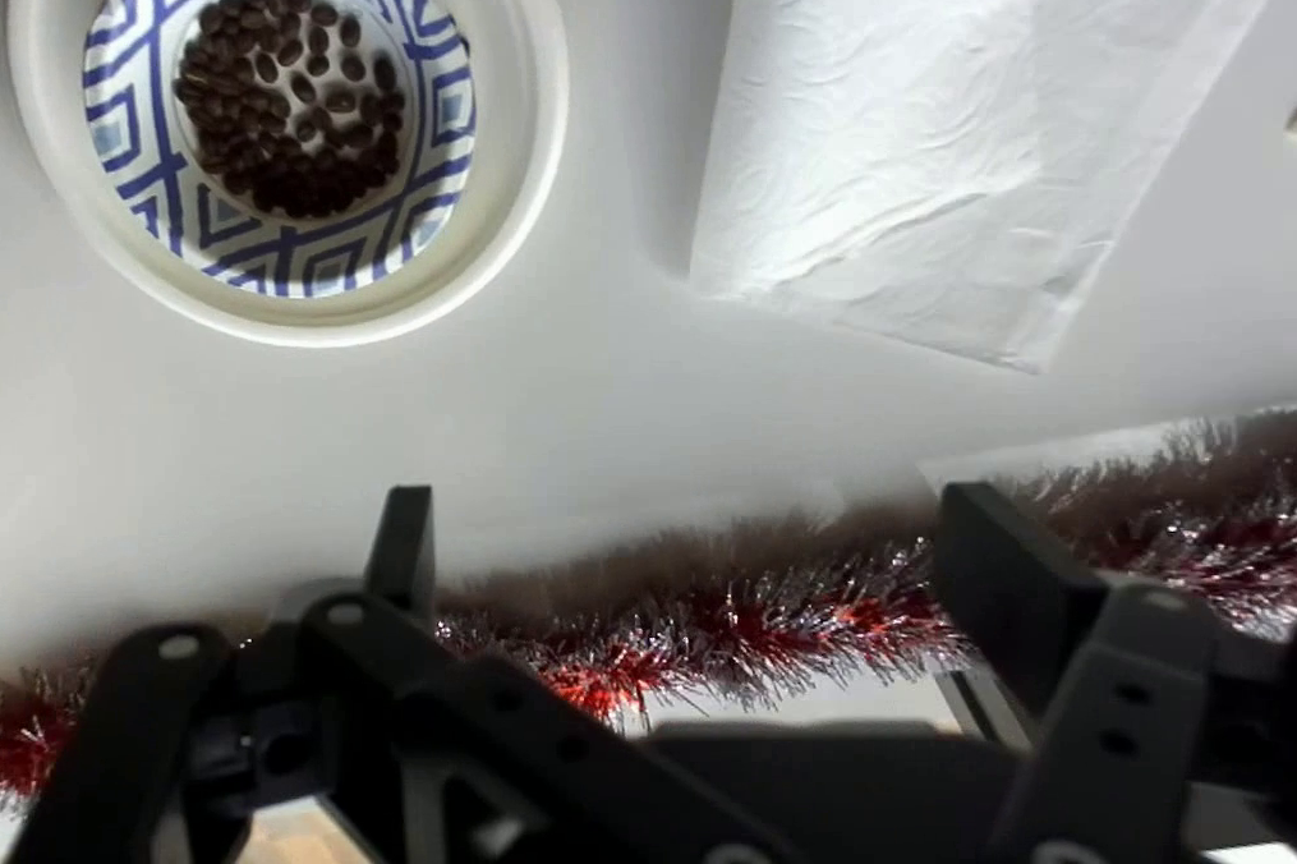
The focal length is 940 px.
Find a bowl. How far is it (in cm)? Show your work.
Pixel: (445, 109)
Edges: (87, 122), (475, 122)
Apparent size = 475 - 87 = 388 px
Actual size ~ 15.8 cm
Distance from the camera = focal length * actual size / apparent size = 940 * 15.8 / 388 = 38.3 cm
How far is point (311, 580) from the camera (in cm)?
53.2
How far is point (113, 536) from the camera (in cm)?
51.7
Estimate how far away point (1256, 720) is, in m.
0.11
